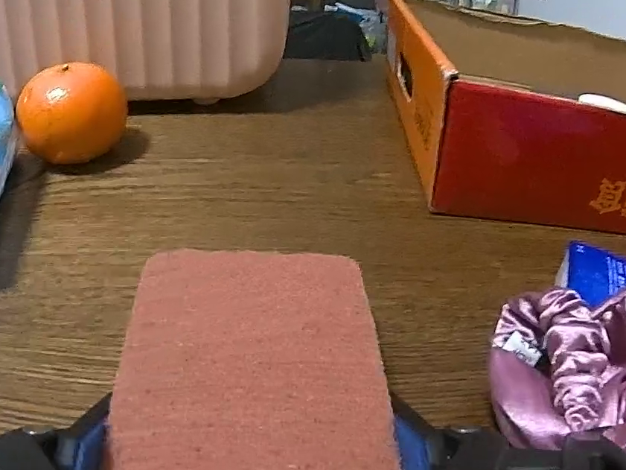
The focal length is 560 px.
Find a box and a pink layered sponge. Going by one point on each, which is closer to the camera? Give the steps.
Box: at (485, 90), depth ≈ 21.9 cm
Pink layered sponge: at (249, 422), depth ≈ 12.2 cm
Comparison: 12.2 < 21.9
Closer to the camera: pink layered sponge
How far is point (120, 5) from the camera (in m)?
0.308
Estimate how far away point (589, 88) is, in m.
0.413
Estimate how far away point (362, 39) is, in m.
1.046
